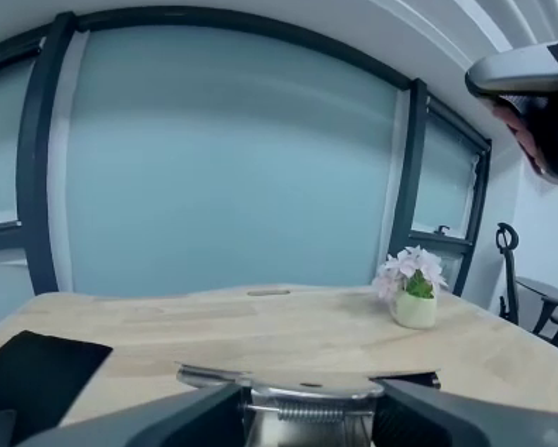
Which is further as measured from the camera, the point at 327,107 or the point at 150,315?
the point at 327,107

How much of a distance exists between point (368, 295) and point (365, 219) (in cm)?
56.2

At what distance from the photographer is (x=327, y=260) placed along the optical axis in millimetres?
1016

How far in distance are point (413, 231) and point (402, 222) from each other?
152mm

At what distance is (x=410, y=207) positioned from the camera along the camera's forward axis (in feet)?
3.338

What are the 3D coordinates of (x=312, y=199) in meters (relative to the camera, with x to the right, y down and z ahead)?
(0.147, -0.110, 0.962)

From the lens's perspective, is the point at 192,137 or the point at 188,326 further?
the point at 192,137

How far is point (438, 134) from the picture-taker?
1125 mm

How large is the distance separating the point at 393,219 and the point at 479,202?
0.903 meters

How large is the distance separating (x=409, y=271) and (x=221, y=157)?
76.1 cm

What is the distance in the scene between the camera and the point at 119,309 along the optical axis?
391 mm

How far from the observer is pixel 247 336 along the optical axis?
0.341 m

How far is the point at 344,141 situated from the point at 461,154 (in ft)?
3.278

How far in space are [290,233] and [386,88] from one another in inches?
37.05

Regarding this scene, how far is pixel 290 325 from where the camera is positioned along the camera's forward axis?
15.42 inches

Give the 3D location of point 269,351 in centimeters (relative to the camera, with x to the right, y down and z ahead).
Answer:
(-1.9, 20.4, 29.9)

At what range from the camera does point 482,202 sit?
122.3 cm

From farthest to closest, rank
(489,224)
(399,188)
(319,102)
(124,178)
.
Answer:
(489,224), (399,188), (319,102), (124,178)

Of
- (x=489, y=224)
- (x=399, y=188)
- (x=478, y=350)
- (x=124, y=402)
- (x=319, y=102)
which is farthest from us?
(x=489, y=224)

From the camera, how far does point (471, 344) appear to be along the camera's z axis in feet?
0.990

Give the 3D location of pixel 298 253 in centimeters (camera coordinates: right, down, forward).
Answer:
(8.7, 13.4, 96.8)

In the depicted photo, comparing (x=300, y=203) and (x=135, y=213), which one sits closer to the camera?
(x=135, y=213)

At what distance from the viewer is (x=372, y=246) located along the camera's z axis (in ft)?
3.568
